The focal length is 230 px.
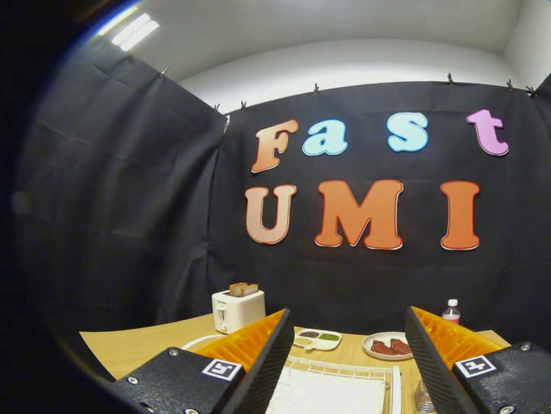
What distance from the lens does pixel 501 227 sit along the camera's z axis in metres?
0.521

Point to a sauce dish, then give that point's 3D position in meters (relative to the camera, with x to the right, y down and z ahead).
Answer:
[317, 339], at (0.102, 0.485, 0.622)

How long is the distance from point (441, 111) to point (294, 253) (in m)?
0.988

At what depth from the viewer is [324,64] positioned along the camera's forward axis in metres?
1.553

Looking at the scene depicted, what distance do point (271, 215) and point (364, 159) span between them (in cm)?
48.7

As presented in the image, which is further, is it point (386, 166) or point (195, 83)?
point (195, 83)

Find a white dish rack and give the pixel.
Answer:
[341, 395]

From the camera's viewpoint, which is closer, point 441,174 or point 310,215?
point 441,174

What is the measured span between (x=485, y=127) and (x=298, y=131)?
91.5cm

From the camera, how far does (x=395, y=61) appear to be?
1233mm

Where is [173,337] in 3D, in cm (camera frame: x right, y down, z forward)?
(-37.0, 44.4, 57.1)

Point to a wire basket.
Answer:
(423, 400)

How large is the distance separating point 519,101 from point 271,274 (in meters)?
1.614

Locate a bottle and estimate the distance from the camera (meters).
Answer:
(451, 311), 0.440 meters

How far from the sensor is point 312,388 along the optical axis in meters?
0.337

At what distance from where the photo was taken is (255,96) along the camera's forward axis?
1.702 m

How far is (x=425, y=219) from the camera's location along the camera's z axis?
2.256 ft

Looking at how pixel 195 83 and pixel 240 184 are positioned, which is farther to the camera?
pixel 195 83

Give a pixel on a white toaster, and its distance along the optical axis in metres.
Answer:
[236,308], 0.638 metres

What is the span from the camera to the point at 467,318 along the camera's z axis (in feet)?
1.656

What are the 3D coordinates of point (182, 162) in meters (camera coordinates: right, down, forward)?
(-0.508, -0.260, 1.140)

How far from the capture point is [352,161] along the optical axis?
2.979ft
